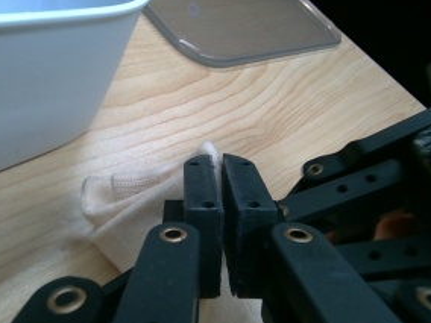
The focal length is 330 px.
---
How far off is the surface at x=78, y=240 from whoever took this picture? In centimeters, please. Maybe 13.0 centimeters.
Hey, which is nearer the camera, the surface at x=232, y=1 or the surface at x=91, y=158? The surface at x=91, y=158 is closer to the camera.
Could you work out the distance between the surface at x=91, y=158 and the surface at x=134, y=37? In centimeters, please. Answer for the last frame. My estimate is 11.8 centimeters.
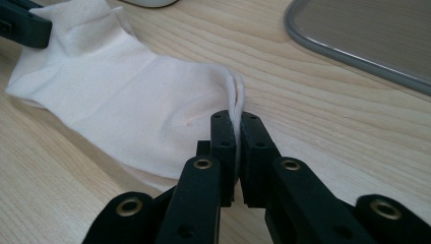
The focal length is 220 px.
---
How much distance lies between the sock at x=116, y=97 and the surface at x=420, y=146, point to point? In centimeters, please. It comes to 17.7 centimeters.
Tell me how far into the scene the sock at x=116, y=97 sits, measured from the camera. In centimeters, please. 13.2 centimeters, roughly.
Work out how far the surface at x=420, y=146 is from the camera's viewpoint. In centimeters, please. Looks like 12.3 centimeters.
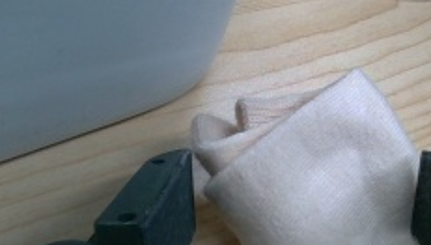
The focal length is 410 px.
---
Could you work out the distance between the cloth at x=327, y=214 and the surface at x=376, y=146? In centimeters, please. It's about 1.9 centimeters.
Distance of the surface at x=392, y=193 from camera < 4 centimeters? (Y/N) N
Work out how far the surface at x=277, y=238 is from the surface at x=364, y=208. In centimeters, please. Straight line: 2.0 centimeters.
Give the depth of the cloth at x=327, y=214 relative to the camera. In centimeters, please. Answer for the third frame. The cloth at x=327, y=214 sits about 8.3 centimeters away.
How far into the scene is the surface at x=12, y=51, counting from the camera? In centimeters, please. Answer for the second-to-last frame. Maybe 19.1 centimeters.
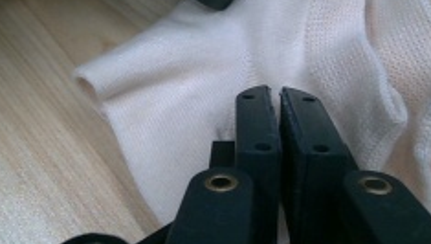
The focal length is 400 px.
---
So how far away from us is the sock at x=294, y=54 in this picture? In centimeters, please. Close to 10.2 centimeters.
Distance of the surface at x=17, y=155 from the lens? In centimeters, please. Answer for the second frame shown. Depth: 13.7 centimeters.
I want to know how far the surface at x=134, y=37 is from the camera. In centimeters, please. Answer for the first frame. That's 23.4 centimeters.
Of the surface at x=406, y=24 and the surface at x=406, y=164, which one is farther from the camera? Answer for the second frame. The surface at x=406, y=24.
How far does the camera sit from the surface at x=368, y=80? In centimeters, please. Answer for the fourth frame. Maybe 8.9 centimeters.
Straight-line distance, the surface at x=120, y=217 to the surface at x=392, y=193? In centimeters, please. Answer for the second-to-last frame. About 5.8 centimeters apart.
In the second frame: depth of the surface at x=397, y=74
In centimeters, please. Looks like 14.7 centimeters.
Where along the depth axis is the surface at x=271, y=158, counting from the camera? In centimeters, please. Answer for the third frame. Around 8.3 centimeters.
